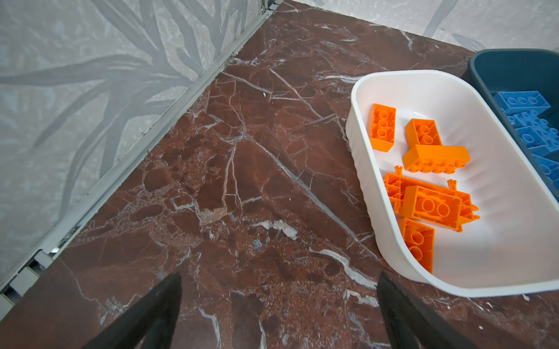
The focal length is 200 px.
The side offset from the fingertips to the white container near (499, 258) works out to twenty-four centimetres to the right.
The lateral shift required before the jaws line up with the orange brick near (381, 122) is fifteen centimetres to the right.
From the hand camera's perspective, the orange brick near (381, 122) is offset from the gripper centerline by two centimetres up.
